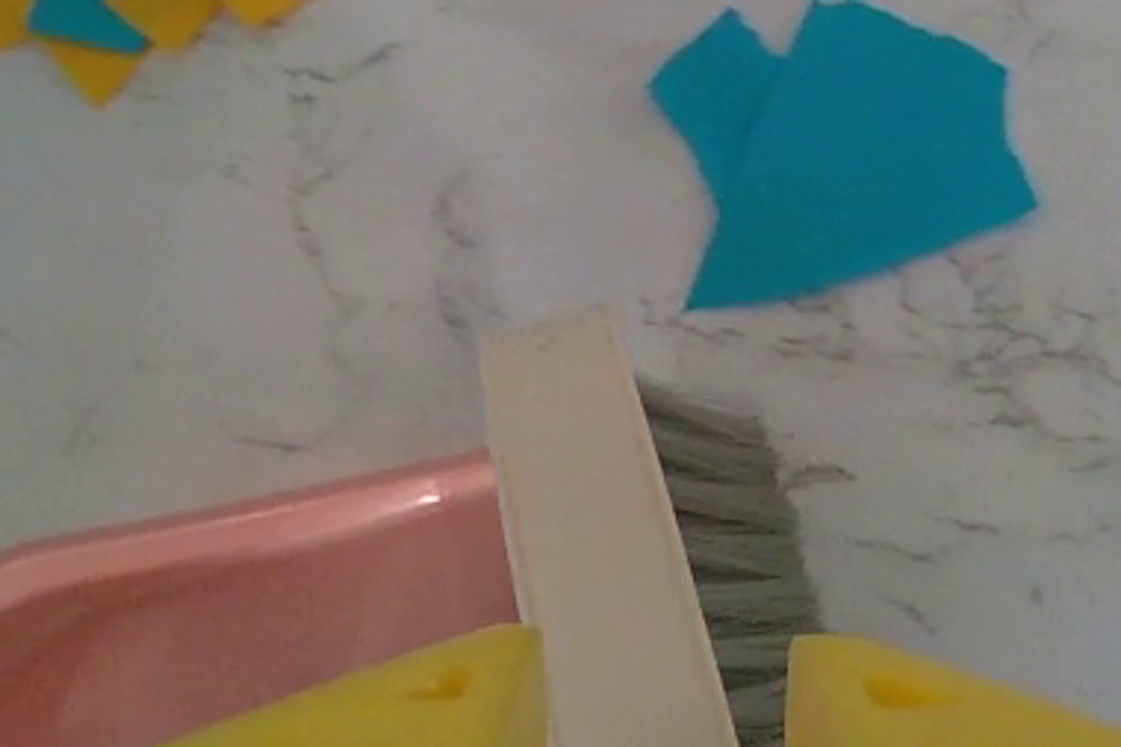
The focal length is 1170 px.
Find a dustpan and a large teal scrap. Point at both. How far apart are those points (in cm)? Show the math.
Dustpan: at (163, 645), depth ≈ 25.2 cm
Large teal scrap: at (854, 157), depth ≈ 26.5 cm
Gap across the image ≈ 18.6 cm
Depth gap = 26.5 - 25.2 = 1.3 cm
Total distance = √(gap across the image² + depth gap²) = √(18.6² + 1.3²) = 18.6 cm
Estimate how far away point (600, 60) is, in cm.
28.2
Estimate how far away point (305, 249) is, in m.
0.275
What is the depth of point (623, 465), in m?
0.170
